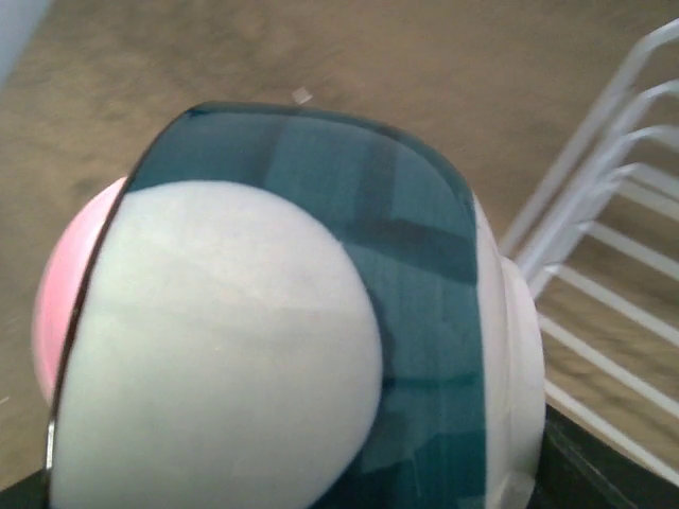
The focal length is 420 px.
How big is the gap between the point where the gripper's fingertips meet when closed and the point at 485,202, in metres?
0.218

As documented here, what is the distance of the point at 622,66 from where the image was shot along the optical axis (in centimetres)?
26.2

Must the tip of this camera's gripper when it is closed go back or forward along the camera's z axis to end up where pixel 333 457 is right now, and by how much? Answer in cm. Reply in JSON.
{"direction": "back", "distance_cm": 3.8}

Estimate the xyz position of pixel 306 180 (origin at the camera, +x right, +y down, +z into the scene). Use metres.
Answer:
(-0.005, -0.011, 0.064)

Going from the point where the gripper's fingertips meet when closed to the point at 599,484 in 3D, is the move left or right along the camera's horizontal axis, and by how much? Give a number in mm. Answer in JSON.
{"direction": "right", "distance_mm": 33}

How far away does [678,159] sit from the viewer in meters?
0.243

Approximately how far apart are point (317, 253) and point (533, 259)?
23.6cm

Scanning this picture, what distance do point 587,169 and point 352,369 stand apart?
26.3 cm

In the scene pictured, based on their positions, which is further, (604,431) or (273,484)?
(604,431)

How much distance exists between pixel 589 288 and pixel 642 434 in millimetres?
83

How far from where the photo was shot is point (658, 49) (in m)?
0.257

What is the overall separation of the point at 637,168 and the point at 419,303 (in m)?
0.261

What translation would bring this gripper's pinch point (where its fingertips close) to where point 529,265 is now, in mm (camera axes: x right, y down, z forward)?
(119, -27, 164)

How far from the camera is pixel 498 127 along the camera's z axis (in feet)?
0.927

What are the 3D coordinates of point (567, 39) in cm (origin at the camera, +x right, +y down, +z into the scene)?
(15.5, -14.5, 27.7)

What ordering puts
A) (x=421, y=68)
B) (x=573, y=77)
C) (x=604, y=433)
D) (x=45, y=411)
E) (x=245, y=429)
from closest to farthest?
(x=245, y=429) < (x=604, y=433) < (x=573, y=77) < (x=421, y=68) < (x=45, y=411)

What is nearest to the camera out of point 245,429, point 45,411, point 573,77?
point 245,429

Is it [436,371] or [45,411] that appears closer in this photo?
[436,371]

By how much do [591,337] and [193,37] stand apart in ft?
1.377

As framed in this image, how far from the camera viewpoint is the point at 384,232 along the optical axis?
6.2 centimetres

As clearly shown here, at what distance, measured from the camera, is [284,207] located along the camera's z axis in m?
0.062

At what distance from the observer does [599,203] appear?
252 mm

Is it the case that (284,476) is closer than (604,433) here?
Yes

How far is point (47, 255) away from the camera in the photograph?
16.34 inches

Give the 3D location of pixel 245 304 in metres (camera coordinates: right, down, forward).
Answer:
(-0.013, 0.007, 0.058)

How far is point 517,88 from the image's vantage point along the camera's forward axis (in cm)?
28.3
